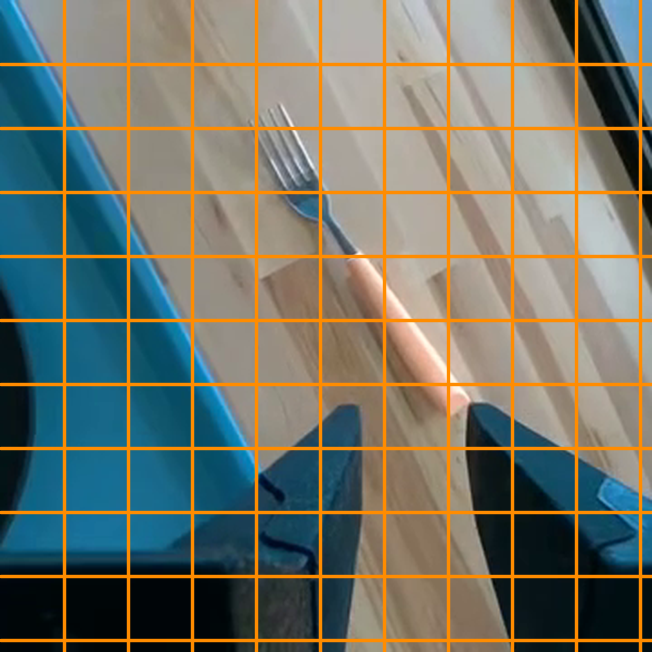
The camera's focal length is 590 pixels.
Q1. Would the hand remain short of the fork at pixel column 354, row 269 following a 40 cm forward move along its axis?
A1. No.

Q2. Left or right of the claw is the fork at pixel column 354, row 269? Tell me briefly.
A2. Left.

